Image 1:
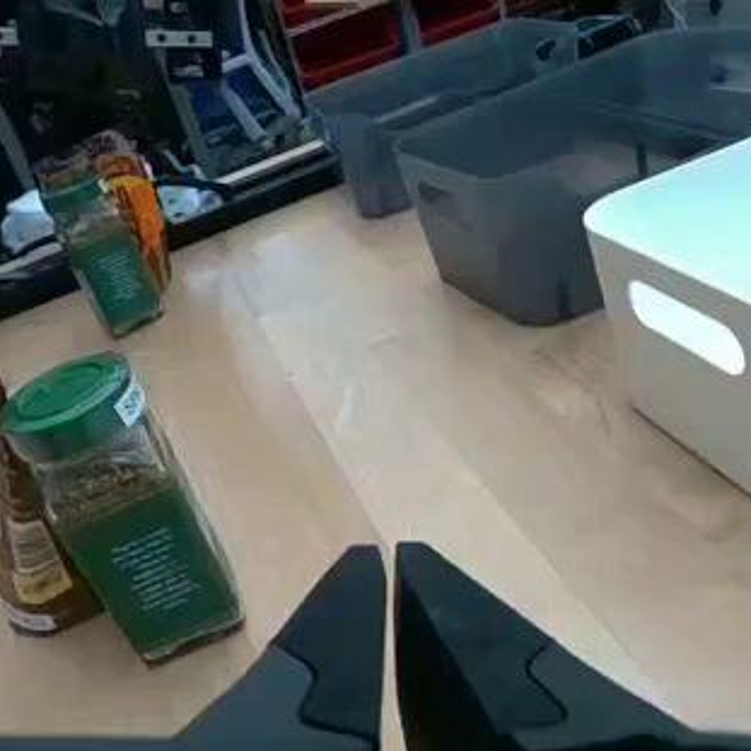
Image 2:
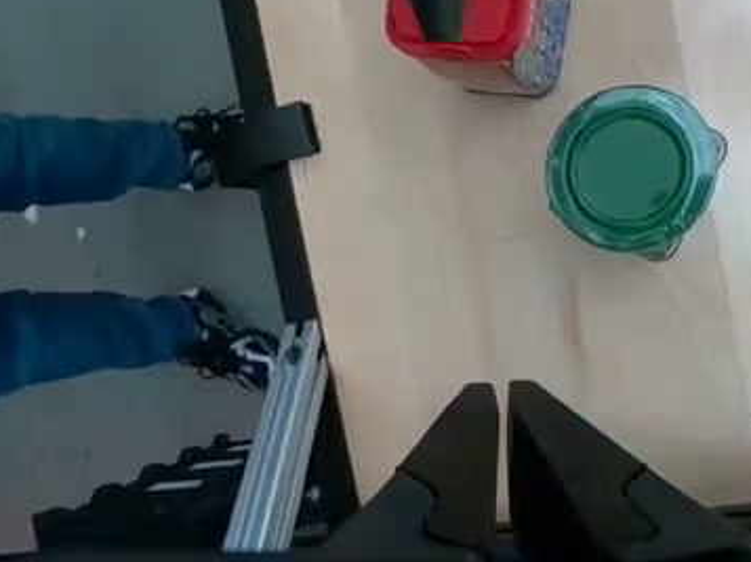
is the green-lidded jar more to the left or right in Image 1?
left
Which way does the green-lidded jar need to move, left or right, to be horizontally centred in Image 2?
left
